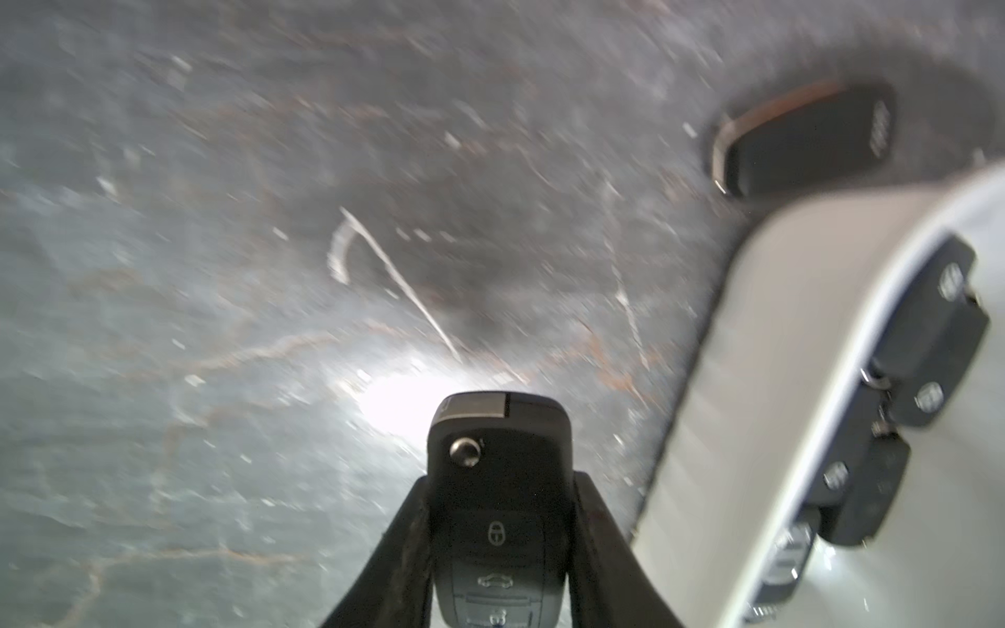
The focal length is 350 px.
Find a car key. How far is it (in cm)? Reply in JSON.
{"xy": [500, 437], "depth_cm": 7.5}
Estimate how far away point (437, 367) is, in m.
0.15
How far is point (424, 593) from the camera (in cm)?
7.8
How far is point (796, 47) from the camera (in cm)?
14.0
